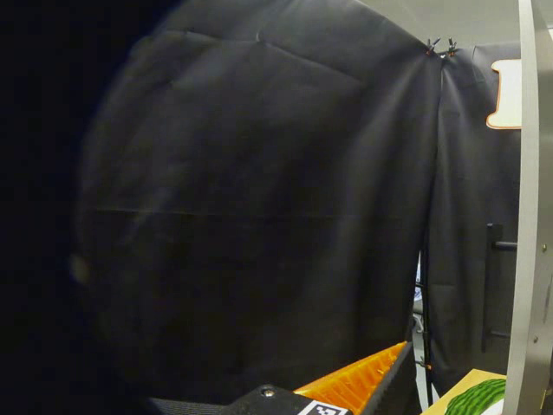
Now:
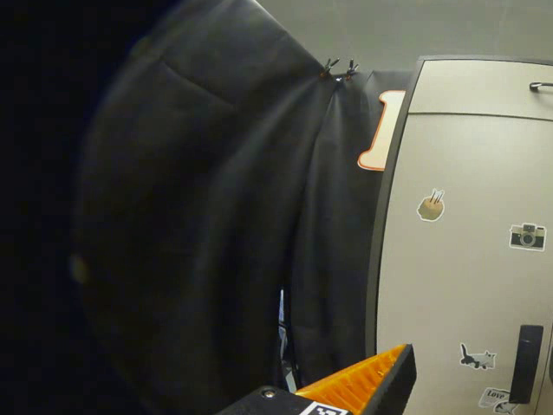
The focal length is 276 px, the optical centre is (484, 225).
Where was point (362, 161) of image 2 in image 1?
[492, 123]
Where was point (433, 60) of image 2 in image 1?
[551, 28]
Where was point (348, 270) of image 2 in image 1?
[487, 227]
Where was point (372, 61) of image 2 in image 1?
[454, 43]
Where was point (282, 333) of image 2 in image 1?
[417, 291]
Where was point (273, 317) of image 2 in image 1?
[411, 276]
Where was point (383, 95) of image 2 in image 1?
[495, 65]
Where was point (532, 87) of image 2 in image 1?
out of view
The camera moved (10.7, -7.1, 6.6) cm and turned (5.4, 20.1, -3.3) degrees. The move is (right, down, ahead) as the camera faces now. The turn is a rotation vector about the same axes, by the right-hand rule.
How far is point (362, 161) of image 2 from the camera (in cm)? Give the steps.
In image 1: (492, 123)
Lens distortion: too large to triangulate
Depth: about 73.5 cm
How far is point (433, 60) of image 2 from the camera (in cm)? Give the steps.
In image 1: (551, 28)
Lens distortion: too large to triangulate
Depth: about 44.2 cm
